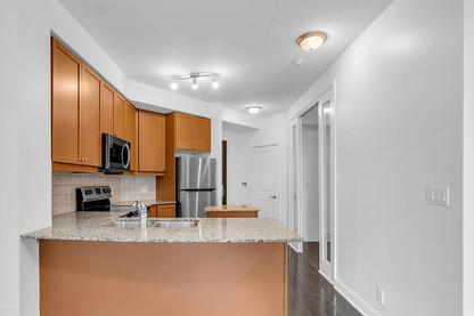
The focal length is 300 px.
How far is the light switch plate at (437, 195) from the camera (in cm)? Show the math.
Edge pixels: (425, 196), (450, 196)
Actual size ≈ 15.0 cm
Size in the image = 450 − 425 = 25 px
Depth = focal length × actual size ÷ size in the image = 300 × 15.0 ÷ 25 = 180.0 cm
